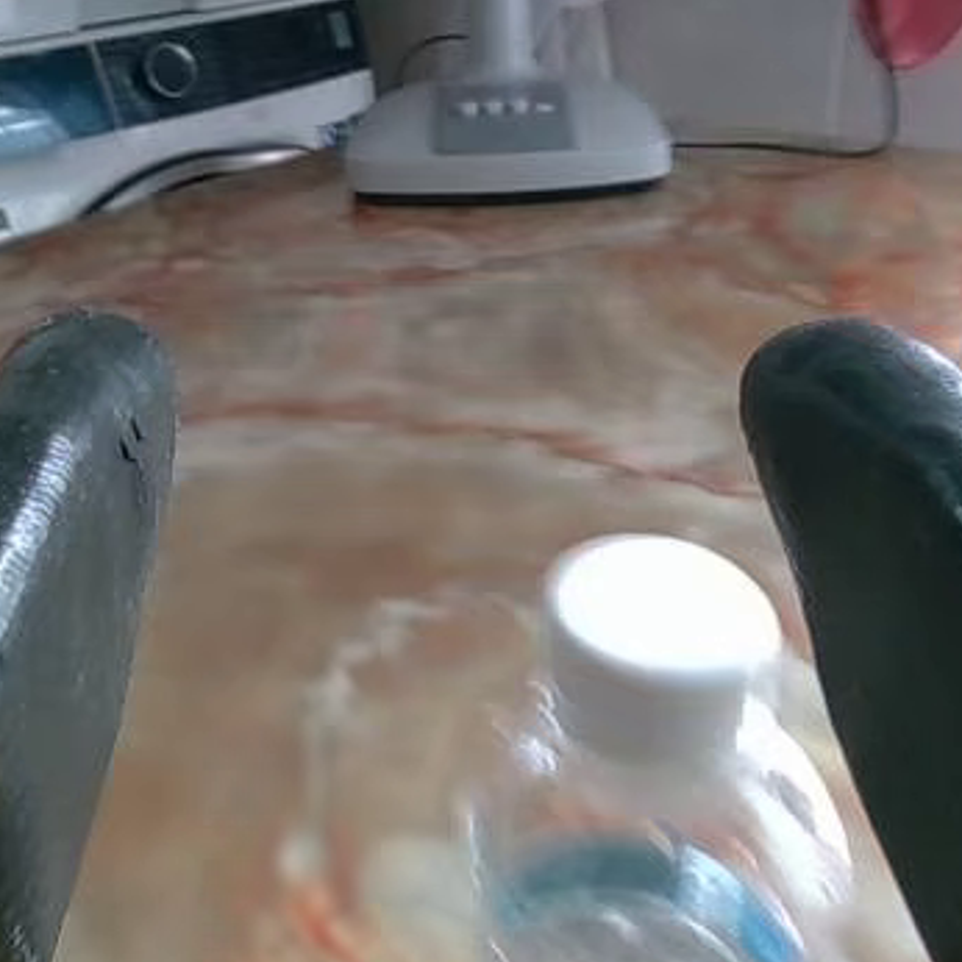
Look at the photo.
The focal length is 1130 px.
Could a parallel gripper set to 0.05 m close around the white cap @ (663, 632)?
Yes.
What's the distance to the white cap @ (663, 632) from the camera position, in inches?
About 6 in.
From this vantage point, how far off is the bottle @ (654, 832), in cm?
About 15 cm.
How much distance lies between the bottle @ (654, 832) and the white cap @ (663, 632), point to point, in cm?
About 3 cm.
